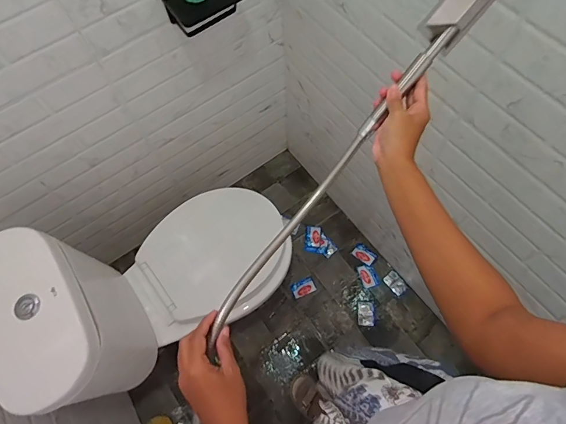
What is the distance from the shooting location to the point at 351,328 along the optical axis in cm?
138.8

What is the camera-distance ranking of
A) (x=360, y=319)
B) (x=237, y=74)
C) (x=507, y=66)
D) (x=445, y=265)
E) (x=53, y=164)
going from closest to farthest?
(x=445, y=265)
(x=507, y=66)
(x=53, y=164)
(x=237, y=74)
(x=360, y=319)

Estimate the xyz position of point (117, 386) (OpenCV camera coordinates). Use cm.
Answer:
(-37.1, 39.0, 84.9)

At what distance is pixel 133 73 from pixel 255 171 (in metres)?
0.77

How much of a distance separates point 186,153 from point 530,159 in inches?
39.08

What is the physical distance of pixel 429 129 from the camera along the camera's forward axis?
831 millimetres

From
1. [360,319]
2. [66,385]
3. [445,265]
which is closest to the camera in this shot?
[445,265]

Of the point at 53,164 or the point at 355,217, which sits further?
the point at 355,217

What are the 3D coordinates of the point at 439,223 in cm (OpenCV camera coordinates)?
(18.5, 1.3, 44.8)

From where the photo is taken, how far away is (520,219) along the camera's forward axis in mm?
773

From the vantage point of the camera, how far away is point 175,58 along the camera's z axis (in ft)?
3.14

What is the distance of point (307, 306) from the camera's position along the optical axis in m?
1.42

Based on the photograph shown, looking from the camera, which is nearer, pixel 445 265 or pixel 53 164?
pixel 445 265

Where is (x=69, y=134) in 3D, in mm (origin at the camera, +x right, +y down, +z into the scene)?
(-538, -197, 958)

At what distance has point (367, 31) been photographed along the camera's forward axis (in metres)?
0.82

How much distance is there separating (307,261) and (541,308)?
0.79 meters

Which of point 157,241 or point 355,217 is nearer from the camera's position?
point 157,241

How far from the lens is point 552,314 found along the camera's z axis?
84.8 cm

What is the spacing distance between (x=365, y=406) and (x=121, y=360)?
26.19 inches

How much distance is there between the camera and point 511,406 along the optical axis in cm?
25.3

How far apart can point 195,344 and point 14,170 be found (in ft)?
2.59

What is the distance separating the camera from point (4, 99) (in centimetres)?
78.5

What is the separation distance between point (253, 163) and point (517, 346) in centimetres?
131.9
